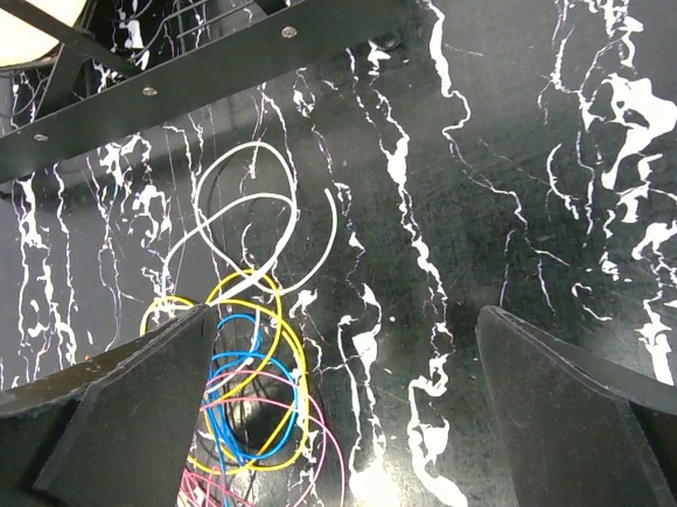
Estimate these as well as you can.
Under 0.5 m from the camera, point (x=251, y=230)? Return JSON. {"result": true}
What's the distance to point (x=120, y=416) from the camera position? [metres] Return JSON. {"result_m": 0.090}
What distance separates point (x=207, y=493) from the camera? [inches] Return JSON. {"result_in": 11.6}
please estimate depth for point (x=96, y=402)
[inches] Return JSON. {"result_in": 3.2}
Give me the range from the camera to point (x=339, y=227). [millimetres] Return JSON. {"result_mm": 278}
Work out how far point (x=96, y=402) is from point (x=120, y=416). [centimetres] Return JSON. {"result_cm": 1.0}
